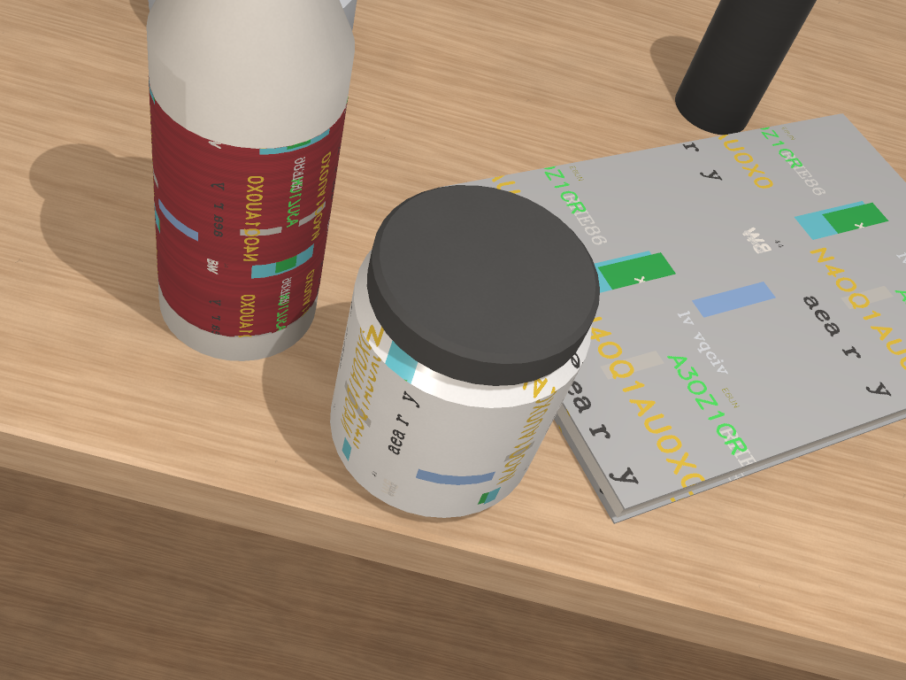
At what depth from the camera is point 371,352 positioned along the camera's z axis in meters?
0.30

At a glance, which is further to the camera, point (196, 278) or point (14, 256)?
point (14, 256)

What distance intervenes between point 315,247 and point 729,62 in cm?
25.3

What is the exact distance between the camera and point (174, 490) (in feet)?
1.16

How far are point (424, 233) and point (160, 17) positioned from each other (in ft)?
0.32

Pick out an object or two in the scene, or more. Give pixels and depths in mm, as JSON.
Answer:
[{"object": "jar", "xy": [460, 348], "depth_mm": 279}]

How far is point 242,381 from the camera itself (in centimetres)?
37.1

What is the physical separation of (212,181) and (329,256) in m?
0.12

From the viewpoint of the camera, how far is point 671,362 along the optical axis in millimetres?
403

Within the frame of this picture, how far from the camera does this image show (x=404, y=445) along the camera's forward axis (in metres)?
0.32

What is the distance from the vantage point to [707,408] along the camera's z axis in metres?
0.39

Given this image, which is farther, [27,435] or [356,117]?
[356,117]

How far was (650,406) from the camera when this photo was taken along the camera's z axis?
15.24 inches

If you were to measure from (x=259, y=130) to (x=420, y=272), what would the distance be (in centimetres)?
6.2

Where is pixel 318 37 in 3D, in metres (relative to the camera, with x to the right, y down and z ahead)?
(-0.038, -0.085, 0.281)

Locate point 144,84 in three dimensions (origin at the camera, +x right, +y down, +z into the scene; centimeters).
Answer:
(-14.1, -11.6, 45.6)

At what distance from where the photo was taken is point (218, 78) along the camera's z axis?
276 mm

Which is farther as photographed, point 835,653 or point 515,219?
point 835,653
